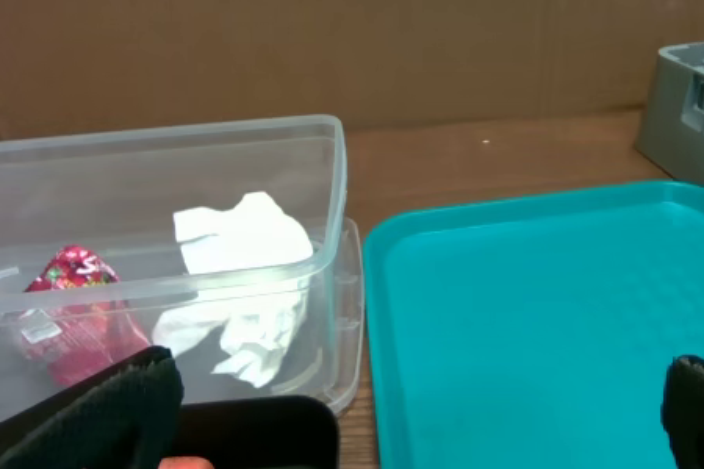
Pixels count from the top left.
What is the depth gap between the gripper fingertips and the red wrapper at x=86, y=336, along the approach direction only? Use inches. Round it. 4 in.
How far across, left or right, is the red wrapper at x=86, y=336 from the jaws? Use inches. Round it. 6 in to the left.
